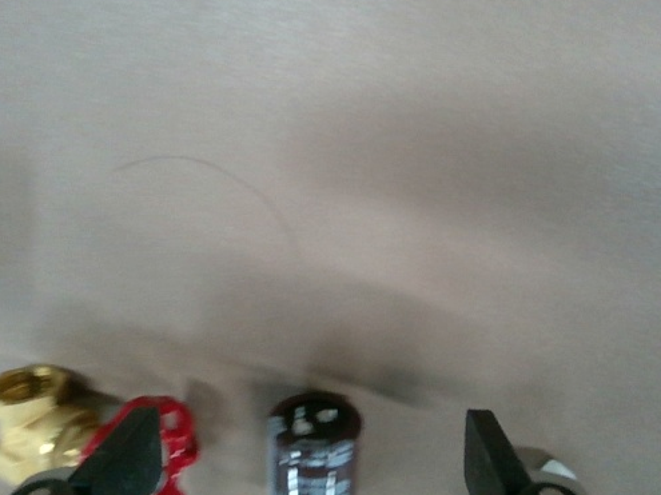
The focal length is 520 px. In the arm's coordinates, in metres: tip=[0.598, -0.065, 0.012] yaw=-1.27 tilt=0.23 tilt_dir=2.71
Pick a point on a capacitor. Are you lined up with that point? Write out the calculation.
Capacitor: pixel (311, 480)
Spot straight below the gripper: (312, 437)
Gap right in the image ≈ 0.002 m
Gap up in the image ≈ -0.006 m
Image right, in the arm's axes = (cos(yaw), sin(yaw)) = (cos(-1.27), sin(-1.27)) = (0.296, -0.955)
Image up, in the arm's axes = (-sin(yaw), cos(yaw)) = (0.955, 0.296)
Move = gap right × image right + gap up × image up = 0.002 × (0.296, -0.955) + (-0.006) × (0.955, 0.296) = (-0.005, -0.004) m
New position = tip + move = (0.598, -0.065) + (-0.005, -0.004) = (0.593, -0.069) m
Length of the move = √((-0.005)² + (-0.004)²) = 0.006 m
Lined up (within 0.02 m)? 0.006 < 0.02, so yes
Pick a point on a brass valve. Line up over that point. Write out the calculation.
Brass valve: pixel (35, 428)
Spot straight below the gripper: (312, 437)
Gap right in the image ≈ -0.095 m
Gap up in the image ≈ -0.001 m
Image right, in the arm's axes = (cos(yaw), sin(yaw)) = (cos(-1.27), sin(-1.27)) = (0.296, -0.955)
Image up, in the arm's axes = (-sin(yaw), cos(yaw)) = (0.955, 0.296)
Move = gap right × image right + gap up × image up = -0.095 × (0.296, -0.955) + (-0.001) × (0.955, 0.296) = (-0.029, 0.090) m
New position = tip + move = (0.598, -0.065) + (-0.029, 0.090) = (0.569, 0.025) m
Length of the move = √((-0.029)² + 0.090²) = 0.095 m
Lined up to begin with (within 0.02 m)? 0.095 ≥ 0.02, so no
